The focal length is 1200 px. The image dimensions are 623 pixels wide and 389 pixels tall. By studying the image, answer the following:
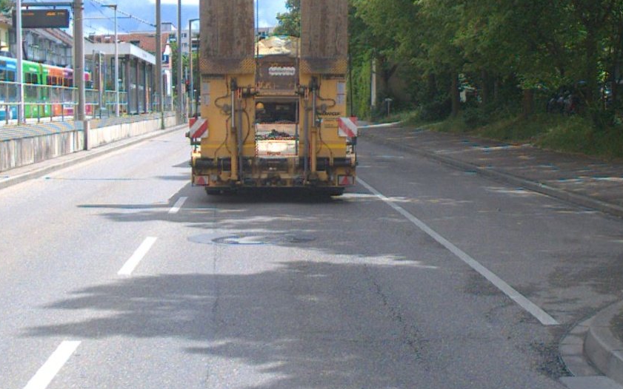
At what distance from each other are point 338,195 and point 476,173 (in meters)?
7.19

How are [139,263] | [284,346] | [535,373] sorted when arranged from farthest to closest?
[139,263], [284,346], [535,373]

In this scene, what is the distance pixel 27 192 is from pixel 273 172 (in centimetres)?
475

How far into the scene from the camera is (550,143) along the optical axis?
33.3 meters

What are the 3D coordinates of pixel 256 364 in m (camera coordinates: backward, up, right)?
(-7.29, -0.97, -0.33)

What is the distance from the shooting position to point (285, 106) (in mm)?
29435

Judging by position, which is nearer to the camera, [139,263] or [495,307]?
[495,307]

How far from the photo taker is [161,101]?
63408mm

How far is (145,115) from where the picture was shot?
175ft

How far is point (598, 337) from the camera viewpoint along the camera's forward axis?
766cm

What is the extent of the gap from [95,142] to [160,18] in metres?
27.2

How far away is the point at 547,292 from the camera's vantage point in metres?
9.99

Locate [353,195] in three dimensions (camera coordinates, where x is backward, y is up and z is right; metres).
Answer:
(-20.09, -0.01, 0.70)

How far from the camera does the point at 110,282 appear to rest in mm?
10453

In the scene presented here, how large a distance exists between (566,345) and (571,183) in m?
13.9

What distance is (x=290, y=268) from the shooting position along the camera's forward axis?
1139 cm

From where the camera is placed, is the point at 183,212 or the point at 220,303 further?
the point at 183,212

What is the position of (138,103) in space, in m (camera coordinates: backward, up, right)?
(-51.52, 3.75, -7.49)

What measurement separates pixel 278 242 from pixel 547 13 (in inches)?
872

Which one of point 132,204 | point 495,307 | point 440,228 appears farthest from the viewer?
point 132,204

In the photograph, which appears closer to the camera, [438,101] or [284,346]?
[284,346]

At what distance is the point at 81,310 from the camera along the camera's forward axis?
354 inches

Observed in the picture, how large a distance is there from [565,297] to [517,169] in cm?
1597
